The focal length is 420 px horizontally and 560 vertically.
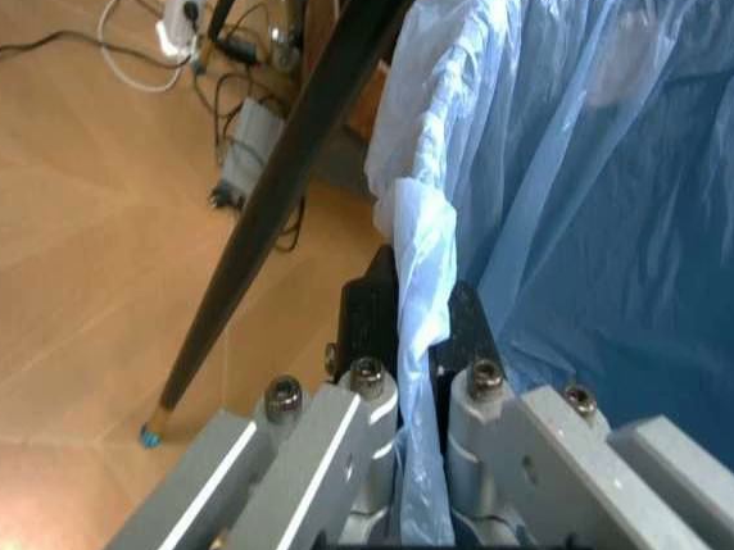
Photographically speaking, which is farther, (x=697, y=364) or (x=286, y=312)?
(x=286, y=312)

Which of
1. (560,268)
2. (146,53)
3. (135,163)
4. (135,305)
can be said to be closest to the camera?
(560,268)

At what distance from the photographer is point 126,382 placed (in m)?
0.727

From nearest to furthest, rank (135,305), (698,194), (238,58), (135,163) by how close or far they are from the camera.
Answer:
(698,194), (135,305), (135,163), (238,58)

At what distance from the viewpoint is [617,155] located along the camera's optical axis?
18.8 cm

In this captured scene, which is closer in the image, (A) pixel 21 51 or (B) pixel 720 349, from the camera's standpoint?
(B) pixel 720 349

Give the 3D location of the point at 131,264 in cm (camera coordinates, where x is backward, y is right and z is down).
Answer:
(-81.5, -46.3, -1.5)

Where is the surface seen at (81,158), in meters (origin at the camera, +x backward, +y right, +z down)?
(-0.845, -0.585, -0.180)

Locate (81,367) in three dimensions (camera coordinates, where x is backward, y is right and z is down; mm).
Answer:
(-699, -482, 117)

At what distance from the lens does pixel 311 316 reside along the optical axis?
998mm

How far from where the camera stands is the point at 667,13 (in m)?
0.156

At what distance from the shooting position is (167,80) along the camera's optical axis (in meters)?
1.050

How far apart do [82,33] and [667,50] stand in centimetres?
118.6

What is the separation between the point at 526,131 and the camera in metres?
0.181

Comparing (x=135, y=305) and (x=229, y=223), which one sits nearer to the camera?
(x=135, y=305)

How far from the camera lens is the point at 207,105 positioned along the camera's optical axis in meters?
1.090

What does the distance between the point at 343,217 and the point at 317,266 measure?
0.176 m

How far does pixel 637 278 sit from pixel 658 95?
68mm

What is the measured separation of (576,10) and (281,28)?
138.9 centimetres

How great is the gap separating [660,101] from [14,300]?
880 mm

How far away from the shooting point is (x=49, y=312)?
0.707m

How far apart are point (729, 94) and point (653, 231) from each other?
51mm

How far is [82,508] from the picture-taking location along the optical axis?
0.628m
